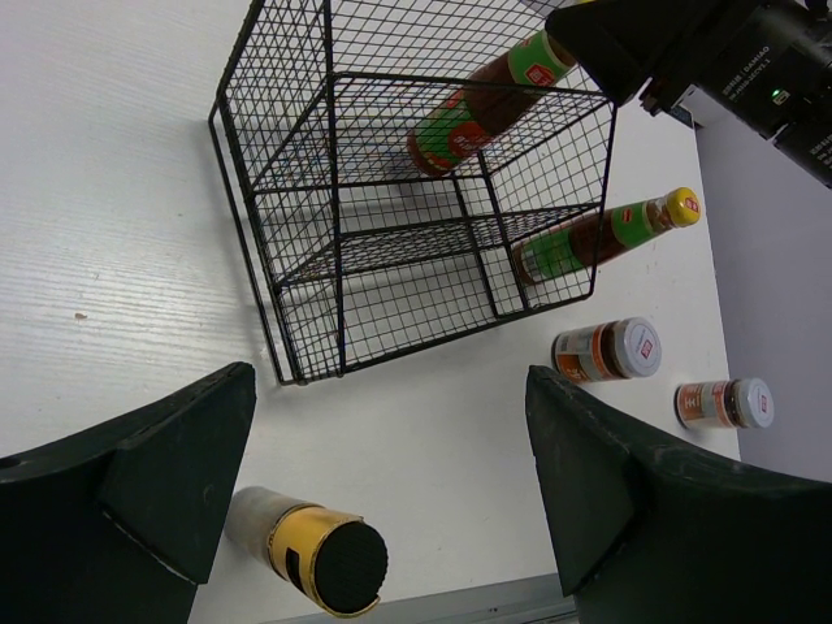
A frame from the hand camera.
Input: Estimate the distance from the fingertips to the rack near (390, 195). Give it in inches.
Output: 14.5 inches
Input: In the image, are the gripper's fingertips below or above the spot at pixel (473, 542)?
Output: above
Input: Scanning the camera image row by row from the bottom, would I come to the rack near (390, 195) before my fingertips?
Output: no
